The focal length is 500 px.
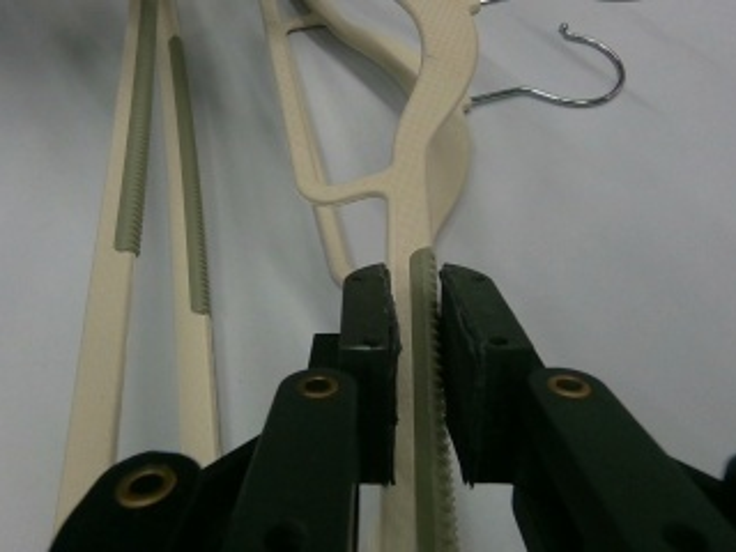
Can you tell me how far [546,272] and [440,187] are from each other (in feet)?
0.164

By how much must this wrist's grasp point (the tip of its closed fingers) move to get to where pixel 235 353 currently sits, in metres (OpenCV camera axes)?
(-0.054, 0.019, 0.055)

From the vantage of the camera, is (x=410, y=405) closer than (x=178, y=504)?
No

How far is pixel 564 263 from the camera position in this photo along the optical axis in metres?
0.180

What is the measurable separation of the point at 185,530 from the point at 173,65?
0.763 ft

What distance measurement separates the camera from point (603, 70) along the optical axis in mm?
227

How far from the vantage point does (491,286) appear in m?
0.090

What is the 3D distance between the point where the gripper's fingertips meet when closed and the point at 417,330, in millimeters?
19

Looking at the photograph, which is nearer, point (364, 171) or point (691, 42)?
point (364, 171)

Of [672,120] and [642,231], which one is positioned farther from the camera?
[672,120]

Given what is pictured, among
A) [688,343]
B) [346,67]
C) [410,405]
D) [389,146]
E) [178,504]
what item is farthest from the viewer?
[346,67]

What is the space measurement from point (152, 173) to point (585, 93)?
19.0cm

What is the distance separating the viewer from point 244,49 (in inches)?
9.52

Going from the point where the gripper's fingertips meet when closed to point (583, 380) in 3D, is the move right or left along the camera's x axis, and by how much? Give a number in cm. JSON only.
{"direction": "right", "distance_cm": 2.0}

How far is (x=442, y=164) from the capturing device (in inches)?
7.70

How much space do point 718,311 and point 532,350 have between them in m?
0.136

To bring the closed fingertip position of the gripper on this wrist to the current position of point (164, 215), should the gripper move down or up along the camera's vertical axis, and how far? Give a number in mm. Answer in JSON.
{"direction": "up", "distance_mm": 30}

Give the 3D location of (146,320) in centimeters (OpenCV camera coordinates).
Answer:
(-7.7, 1.6, 17.4)

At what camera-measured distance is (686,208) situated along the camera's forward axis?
0.620 feet

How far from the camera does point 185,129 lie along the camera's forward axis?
0.213 meters

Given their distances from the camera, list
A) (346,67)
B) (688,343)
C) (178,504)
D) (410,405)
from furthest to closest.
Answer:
(346,67)
(688,343)
(410,405)
(178,504)

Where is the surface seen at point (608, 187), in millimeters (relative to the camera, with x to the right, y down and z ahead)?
(95, -35, 195)

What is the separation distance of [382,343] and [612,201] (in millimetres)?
154

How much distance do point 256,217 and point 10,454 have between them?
0.110 meters

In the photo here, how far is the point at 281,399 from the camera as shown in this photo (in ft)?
0.217

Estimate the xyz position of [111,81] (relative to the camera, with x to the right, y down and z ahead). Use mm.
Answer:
(-120, -91, 234)

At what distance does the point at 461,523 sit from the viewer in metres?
0.134
